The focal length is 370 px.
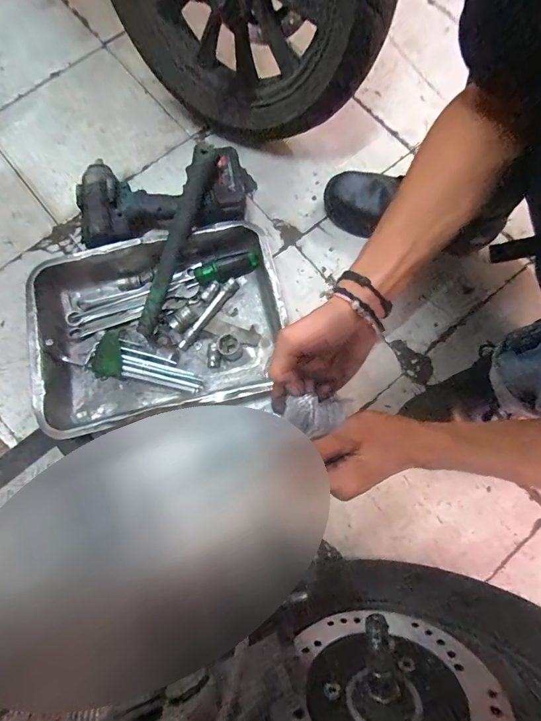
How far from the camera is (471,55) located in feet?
1.068

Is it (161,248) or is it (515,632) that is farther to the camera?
(161,248)

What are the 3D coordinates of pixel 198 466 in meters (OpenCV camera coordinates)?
(-0.103, 0.151, 0.525)

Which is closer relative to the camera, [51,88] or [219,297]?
[219,297]

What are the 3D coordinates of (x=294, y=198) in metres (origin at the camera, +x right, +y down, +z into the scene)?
(0.045, -0.302, 0.686)

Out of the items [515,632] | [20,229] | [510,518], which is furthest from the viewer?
[20,229]

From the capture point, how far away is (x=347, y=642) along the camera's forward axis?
0.339 meters

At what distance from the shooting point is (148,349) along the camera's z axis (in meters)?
0.579

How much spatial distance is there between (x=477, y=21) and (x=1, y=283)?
0.752m

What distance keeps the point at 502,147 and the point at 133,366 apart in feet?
1.758

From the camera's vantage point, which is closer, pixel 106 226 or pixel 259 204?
pixel 106 226

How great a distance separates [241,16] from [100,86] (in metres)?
0.329

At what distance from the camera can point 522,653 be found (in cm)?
35.0

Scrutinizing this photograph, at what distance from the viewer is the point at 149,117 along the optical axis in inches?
28.00

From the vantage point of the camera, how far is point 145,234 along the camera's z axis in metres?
0.601

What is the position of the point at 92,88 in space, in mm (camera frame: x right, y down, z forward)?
(-355, -542, 736)

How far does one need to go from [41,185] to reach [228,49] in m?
0.419

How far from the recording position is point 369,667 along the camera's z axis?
0.314m

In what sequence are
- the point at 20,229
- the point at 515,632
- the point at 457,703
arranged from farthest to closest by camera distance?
1. the point at 20,229
2. the point at 515,632
3. the point at 457,703

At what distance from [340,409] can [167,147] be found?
0.630 metres

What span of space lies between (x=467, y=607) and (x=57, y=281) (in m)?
0.717

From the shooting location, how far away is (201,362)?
61.0 centimetres

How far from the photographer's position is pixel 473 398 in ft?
1.759
